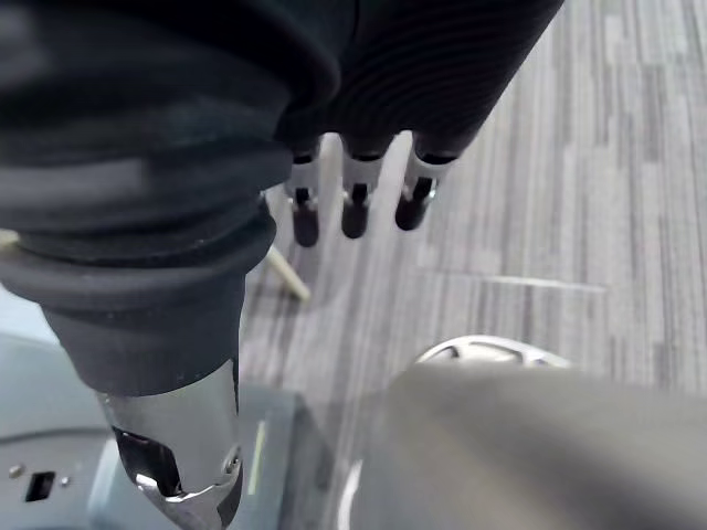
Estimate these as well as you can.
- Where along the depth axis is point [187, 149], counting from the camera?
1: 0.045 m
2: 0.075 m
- 1
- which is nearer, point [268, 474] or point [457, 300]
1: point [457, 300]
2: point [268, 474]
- 2
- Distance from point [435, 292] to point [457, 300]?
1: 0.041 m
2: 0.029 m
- 1
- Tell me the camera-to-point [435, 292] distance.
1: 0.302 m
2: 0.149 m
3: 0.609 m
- 3
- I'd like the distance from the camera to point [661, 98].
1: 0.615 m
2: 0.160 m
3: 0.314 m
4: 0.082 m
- 1
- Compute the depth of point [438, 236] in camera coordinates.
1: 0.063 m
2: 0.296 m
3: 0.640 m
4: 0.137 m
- 3
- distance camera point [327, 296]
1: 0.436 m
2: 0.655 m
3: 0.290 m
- 2
